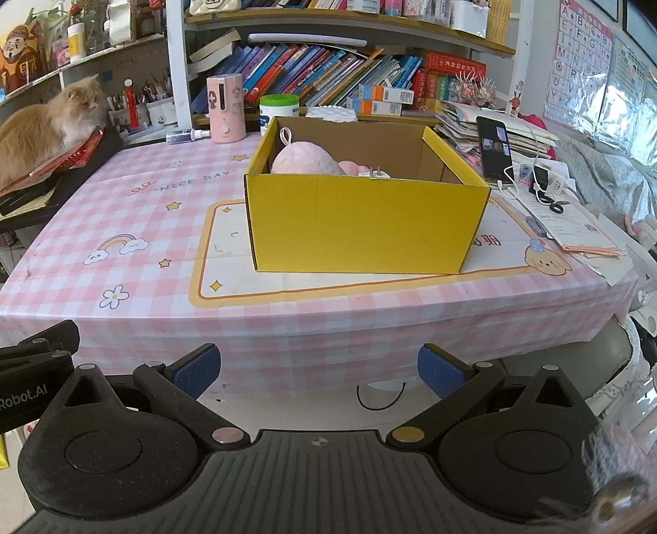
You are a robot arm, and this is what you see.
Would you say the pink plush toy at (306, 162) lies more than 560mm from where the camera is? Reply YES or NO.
NO
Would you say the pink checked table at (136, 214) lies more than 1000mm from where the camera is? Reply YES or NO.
NO
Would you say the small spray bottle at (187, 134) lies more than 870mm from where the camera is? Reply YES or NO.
NO
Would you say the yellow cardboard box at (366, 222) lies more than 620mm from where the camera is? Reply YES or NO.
NO
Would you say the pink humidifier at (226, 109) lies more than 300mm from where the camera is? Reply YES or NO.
YES
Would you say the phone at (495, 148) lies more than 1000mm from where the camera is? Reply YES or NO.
NO
